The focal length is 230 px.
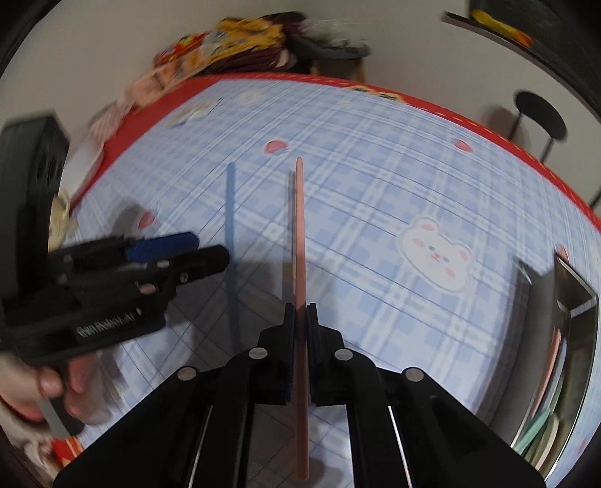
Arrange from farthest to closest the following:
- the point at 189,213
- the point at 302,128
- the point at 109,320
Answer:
the point at 302,128 > the point at 189,213 > the point at 109,320

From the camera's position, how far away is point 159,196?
0.734 ft

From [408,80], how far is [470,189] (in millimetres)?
938

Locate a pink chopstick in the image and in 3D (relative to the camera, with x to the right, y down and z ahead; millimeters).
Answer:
(299,233), at (0, -11, 160)

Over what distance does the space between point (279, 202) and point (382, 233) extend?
89mm

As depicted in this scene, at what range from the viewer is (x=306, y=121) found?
254 mm

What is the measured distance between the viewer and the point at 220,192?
0.210 metres

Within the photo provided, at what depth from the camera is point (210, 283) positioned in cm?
16.4

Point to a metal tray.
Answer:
(564, 338)

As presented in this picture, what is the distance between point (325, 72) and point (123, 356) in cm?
117.5

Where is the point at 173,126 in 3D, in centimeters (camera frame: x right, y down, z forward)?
(-21.9, -21.4, 31.7)

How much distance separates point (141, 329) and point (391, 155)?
24.2cm

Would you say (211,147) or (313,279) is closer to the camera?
(313,279)

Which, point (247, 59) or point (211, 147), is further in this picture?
point (247, 59)

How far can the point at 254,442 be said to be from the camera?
0.346ft

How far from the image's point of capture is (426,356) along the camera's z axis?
11.9 cm

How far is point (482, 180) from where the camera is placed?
181 mm

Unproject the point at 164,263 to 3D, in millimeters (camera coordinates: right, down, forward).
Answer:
(-70, 7, 105)

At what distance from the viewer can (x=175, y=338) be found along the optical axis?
0.145 m
